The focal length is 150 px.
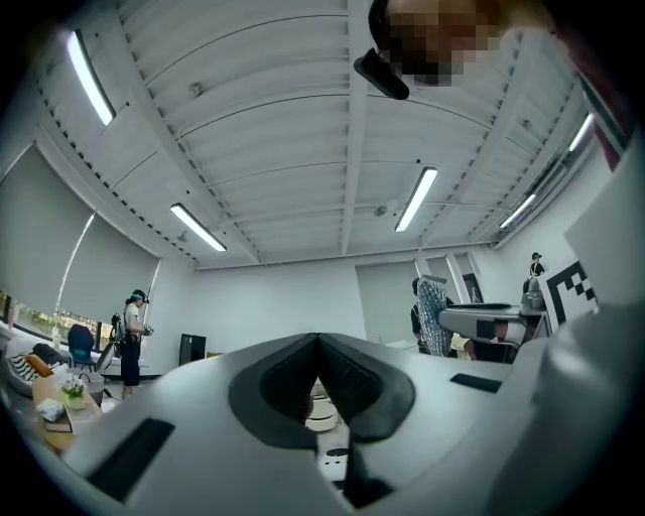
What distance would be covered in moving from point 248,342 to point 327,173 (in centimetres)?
320.3

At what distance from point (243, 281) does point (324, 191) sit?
8.522 ft

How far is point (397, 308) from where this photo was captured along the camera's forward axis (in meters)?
2.849

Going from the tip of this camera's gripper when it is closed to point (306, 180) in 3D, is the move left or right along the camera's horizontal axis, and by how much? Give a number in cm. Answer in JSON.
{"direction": "left", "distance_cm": 16.1}

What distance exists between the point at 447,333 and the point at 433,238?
4.037m

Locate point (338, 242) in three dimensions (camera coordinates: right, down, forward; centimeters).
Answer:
(39.2, -33.2, 312.0)

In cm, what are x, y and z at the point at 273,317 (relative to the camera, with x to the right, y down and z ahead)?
(-89.8, 117.9, 282.5)

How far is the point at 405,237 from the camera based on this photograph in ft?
10.238

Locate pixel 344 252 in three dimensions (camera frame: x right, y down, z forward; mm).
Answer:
(512, -122, 3088)

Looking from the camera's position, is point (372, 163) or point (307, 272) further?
point (307, 272)

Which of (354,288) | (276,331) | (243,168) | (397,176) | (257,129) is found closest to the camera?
(257,129)

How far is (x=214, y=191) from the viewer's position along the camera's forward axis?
5.581ft

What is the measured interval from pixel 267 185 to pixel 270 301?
2.205m

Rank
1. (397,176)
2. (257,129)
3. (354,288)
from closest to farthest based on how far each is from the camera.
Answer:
(257,129) < (397,176) < (354,288)

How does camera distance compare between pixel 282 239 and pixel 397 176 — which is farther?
pixel 282 239

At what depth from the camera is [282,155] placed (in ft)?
4.729

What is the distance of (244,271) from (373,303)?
2930 millimetres

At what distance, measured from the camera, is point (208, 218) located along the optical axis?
2.116 m

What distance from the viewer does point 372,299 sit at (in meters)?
2.962

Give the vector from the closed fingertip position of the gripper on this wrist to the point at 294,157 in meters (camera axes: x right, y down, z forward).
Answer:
(-0.274, -1.159, 1.370)

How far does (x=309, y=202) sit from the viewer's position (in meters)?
2.098

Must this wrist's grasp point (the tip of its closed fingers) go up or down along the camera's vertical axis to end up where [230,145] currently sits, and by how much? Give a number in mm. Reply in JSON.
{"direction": "up", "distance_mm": 1229}

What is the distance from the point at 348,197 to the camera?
1857 mm

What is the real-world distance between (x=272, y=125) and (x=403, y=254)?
3511mm

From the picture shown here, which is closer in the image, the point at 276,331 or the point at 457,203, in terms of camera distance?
the point at 457,203

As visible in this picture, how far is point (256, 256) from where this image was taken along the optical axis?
3.101 m

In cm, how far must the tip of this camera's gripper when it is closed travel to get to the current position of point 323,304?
292.7
